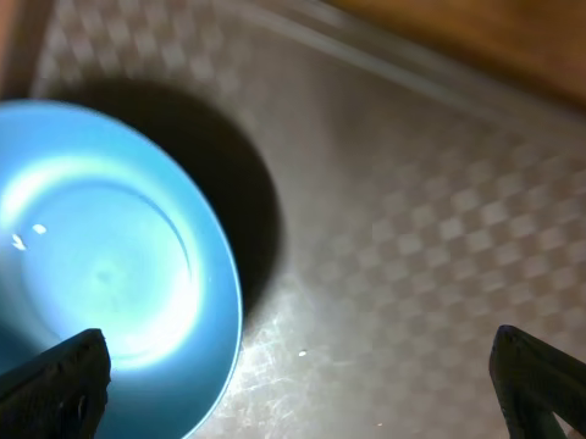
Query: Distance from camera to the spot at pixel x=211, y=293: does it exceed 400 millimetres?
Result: no
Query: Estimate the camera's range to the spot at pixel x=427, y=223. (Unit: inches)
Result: 9.0 inches
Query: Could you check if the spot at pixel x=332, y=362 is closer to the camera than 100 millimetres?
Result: no
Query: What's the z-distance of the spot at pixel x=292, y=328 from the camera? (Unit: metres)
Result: 0.248 metres
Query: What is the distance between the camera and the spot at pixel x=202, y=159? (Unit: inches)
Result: 9.2 inches
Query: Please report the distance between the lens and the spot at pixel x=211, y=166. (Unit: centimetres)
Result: 23.4 centimetres
